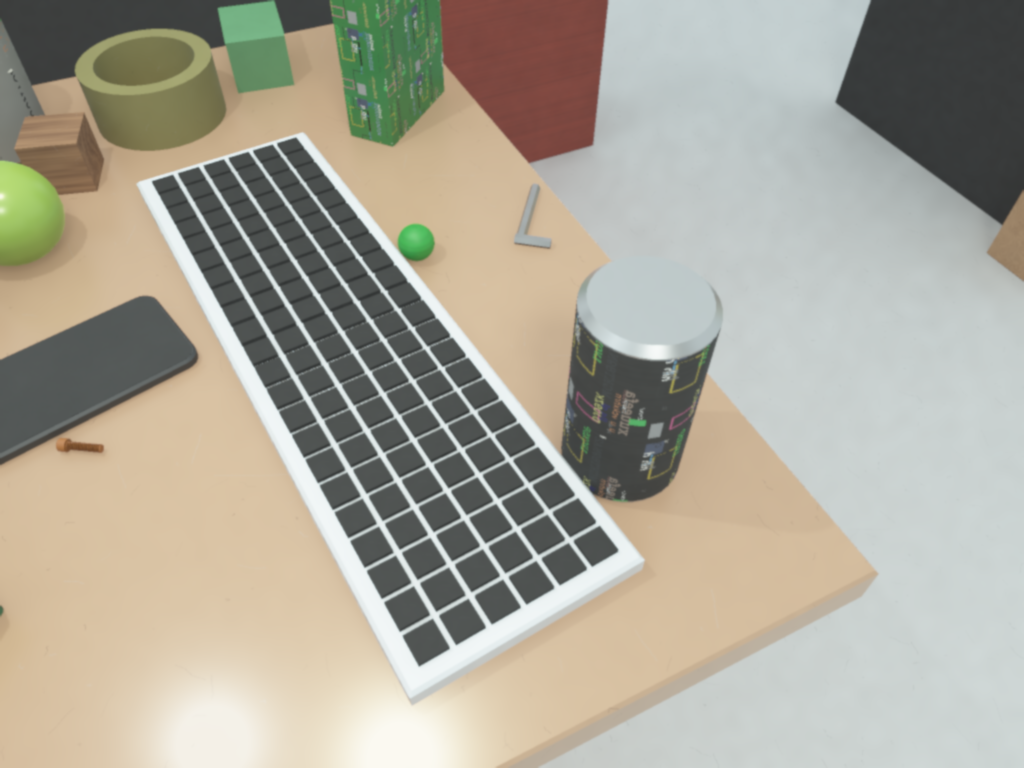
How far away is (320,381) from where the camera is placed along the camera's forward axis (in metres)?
0.47

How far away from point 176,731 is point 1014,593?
134.1 cm

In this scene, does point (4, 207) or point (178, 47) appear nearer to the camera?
point (4, 207)

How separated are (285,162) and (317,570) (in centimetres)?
33.1

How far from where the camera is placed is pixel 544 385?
1.619 feet

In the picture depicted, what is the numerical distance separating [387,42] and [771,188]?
5.163 ft

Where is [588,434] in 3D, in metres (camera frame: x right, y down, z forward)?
(0.038, 0.025, 0.406)

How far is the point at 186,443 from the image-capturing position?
1.514ft

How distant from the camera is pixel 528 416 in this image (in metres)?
0.46

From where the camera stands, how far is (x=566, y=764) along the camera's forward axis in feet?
3.68

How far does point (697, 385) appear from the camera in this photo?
378 millimetres

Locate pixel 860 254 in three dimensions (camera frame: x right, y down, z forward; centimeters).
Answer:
(77.6, -28.8, 182.3)

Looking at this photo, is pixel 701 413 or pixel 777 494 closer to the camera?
pixel 777 494

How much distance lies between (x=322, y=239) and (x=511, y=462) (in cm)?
21.9

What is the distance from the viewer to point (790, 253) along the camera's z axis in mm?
1821

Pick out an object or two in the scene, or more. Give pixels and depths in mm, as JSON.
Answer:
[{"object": "hex key", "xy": [526, 222], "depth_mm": 583}, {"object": "block", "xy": [256, 46], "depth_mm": 675}]

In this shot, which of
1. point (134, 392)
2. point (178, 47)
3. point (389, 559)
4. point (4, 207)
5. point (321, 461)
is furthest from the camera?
point (178, 47)

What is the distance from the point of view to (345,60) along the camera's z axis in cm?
60.9
